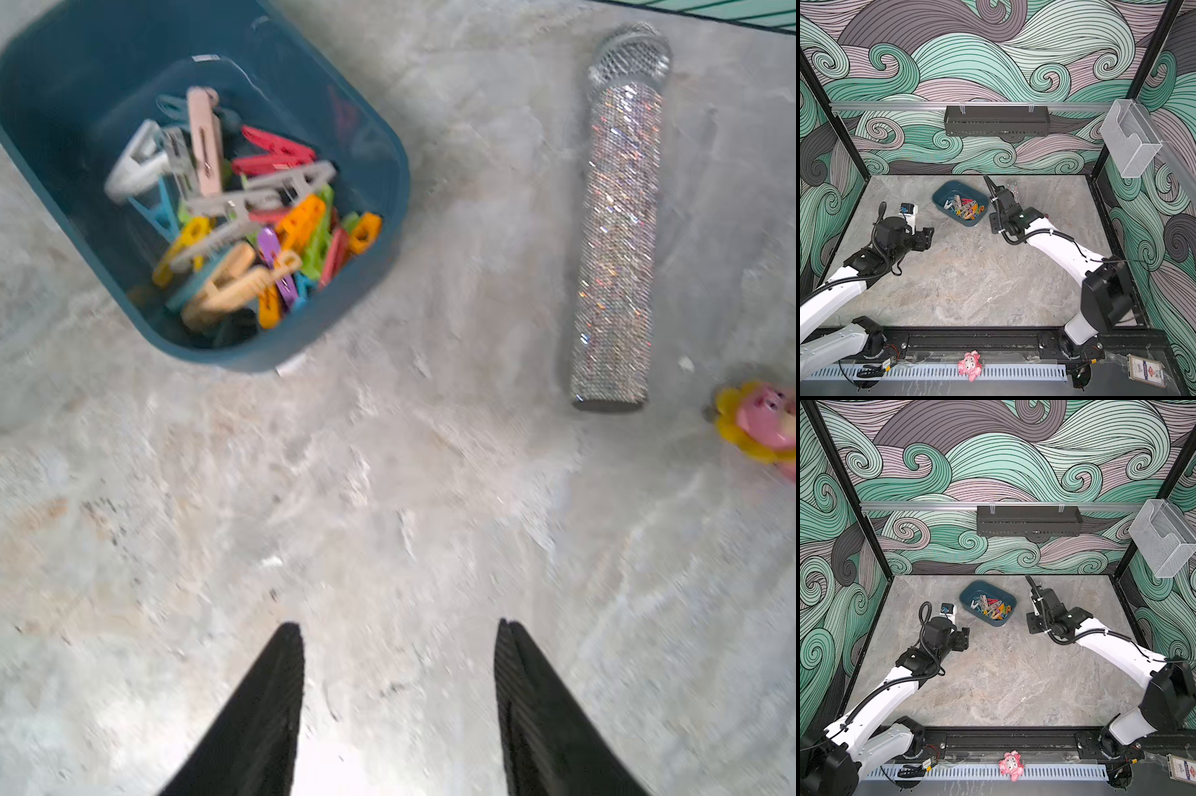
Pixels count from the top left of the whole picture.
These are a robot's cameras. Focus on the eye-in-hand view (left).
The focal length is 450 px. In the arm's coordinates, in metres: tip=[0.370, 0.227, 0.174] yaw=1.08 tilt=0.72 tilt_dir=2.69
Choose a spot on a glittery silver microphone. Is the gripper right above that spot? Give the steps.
Glittery silver microphone: at (613, 227)
Spot straight below the gripper: (397, 565)
Gap right in the picture ~ 0.125 m
Gap up in the picture ~ 0.179 m
Picture right, in the arm's axes = (cos(yaw), sin(yaw)) = (cos(1.08), sin(1.08)) = (0.471, 0.882)
Picture up, in the arm's axes = (-sin(yaw), cos(yaw)) = (-0.882, 0.471)
Move = gap right * picture right + gap up * picture up = 0.125 * (0.471, 0.882) + 0.179 * (-0.882, 0.471) = (-0.099, 0.195) m
Goal = tip + move = (0.370, 0.227) + (-0.099, 0.195) = (0.271, 0.422) m
Length of the move = sqrt((-0.099)**2 + 0.195**2) = 0.219 m
Lined up (within 0.02 m)? 0.219 >= 0.02, so no
